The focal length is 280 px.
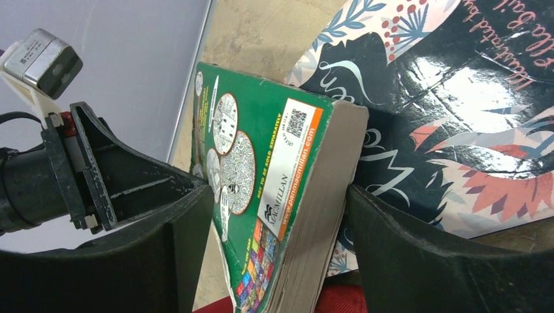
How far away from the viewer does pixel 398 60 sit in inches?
5.21

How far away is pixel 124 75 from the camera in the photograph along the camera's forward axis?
41.3 centimetres

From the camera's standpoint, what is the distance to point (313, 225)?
5.45 inches

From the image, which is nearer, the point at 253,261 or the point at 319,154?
the point at 319,154

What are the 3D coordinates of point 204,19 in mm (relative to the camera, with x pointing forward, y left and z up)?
(404, 111, 203)

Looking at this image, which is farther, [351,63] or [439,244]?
[351,63]

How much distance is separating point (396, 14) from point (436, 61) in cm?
3.2

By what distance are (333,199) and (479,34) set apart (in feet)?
0.293

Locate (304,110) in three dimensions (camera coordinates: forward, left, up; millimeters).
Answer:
(131, -10, 23)

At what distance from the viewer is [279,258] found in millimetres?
141

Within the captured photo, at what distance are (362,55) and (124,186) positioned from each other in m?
0.204

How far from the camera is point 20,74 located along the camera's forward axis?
0.206 m

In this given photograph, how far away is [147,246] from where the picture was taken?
77mm

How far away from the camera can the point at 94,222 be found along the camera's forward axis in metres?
0.209

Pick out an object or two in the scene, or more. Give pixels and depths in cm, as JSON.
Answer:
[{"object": "dark patterned book", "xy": [490, 98], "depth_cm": 10.6}]

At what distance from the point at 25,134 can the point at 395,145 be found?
482 mm

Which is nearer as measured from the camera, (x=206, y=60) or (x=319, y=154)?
(x=319, y=154)

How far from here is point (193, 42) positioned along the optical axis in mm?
437
